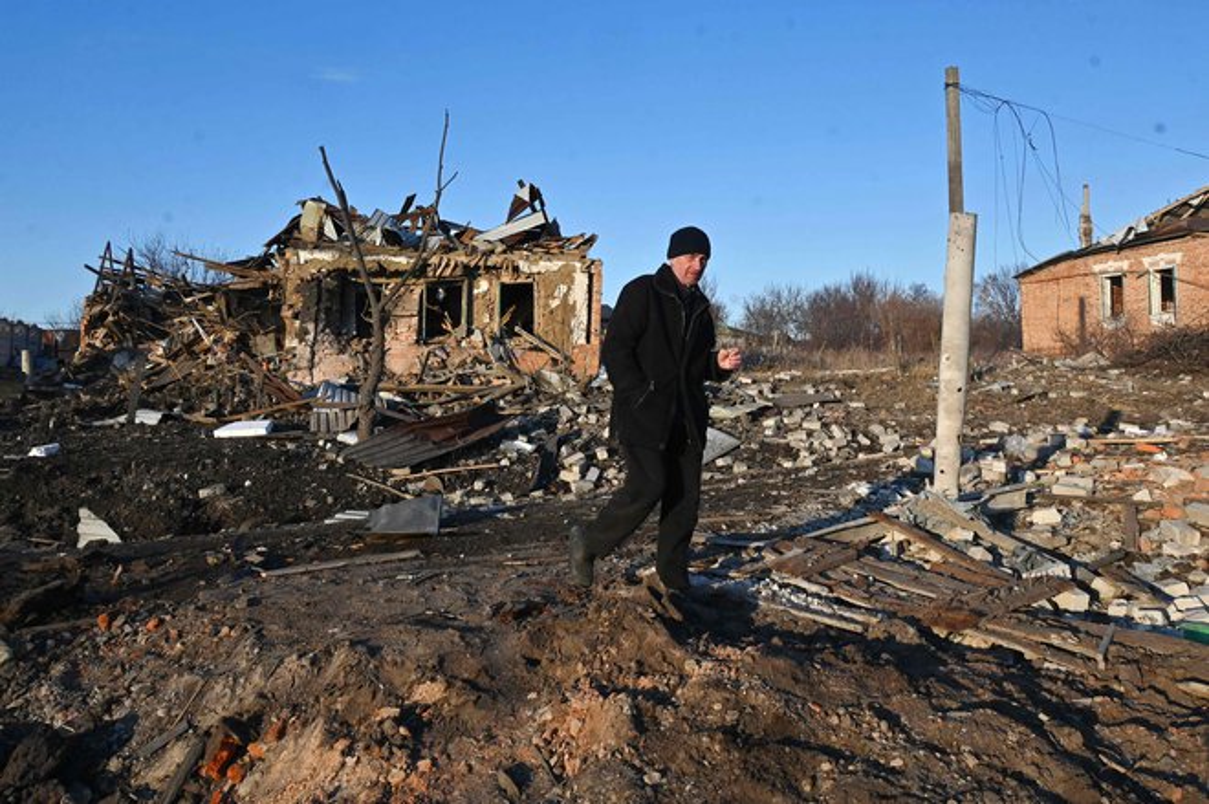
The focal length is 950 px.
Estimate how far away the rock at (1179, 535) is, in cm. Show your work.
Edges: (1158, 526), (1201, 539)
Physical size ≈ 30.2 cm
Size in the image = √((1201 - 1158)² + (539 - 526)²) = 45 px
Depth = focal length × physical size / size in the image = 950 × 30.2 / 45 = 637.6 cm
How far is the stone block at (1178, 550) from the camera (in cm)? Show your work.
Edges: (1160, 548), (1201, 550)
Physical size ≈ 27.1 cm
Size in the image = √((1201 - 1160)² + (550 - 548)²) = 41 px
Depth = focal length × physical size / size in the image = 950 × 27.1 / 41 = 627.9 cm
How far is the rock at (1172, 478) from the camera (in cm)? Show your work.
Edges: (1148, 476), (1194, 476)
Physical size ≈ 35.9 cm
Size in the image = 1194 - 1148 = 46 px
Depth = focal length × physical size / size in the image = 950 × 35.9 / 46 = 741.4 cm
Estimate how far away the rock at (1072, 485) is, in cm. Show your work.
Edges: (1051, 485), (1093, 488)
Physical size ≈ 33.9 cm
Size in the image = √((1093 - 1051)² + (488 - 485)²) = 42 px
Depth = focal length × physical size / size in the image = 950 × 33.9 / 42 = 766.8 cm
